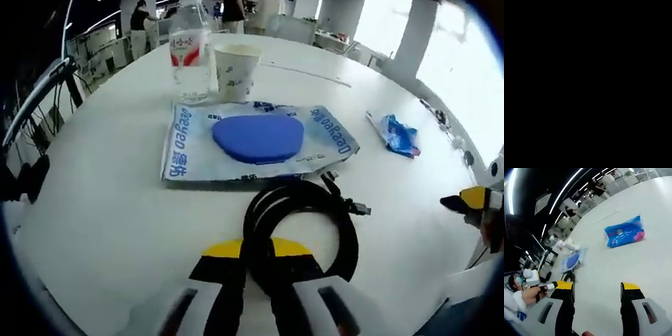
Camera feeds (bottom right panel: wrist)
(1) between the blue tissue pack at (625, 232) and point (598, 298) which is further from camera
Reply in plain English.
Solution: The blue tissue pack at (625, 232) lies farther out.
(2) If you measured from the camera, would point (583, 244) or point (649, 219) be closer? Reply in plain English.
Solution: The closer one is point (649, 219).
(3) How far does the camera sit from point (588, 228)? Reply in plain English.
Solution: 52.5cm.
